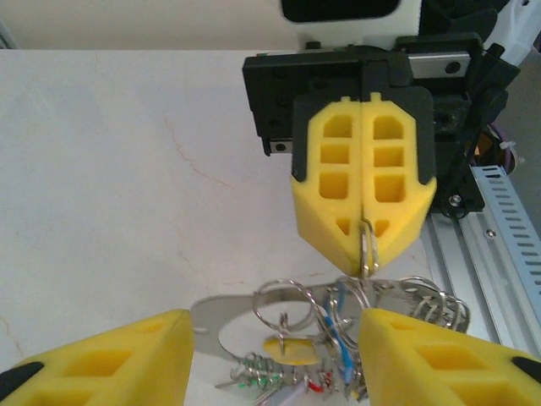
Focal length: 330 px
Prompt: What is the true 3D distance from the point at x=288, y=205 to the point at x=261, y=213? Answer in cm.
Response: 3.4

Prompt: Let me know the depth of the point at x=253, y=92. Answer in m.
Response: 0.151

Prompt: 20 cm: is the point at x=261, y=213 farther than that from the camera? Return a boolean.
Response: true

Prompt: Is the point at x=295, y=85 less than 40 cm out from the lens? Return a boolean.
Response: true

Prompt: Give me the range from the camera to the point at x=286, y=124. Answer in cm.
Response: 16.5

